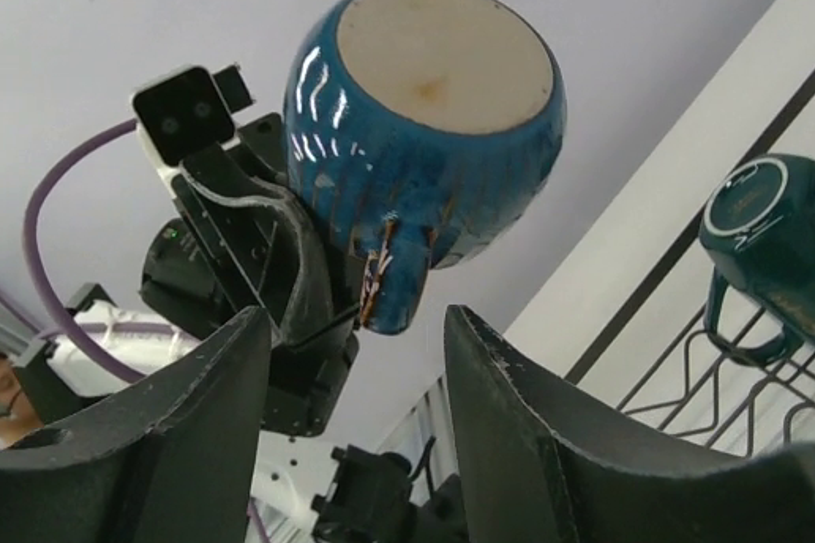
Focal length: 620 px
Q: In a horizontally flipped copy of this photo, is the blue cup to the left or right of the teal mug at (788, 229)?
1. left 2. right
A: 2
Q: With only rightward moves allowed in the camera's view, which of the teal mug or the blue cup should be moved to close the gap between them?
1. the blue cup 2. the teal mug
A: 1
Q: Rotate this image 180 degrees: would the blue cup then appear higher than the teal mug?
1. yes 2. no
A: 2
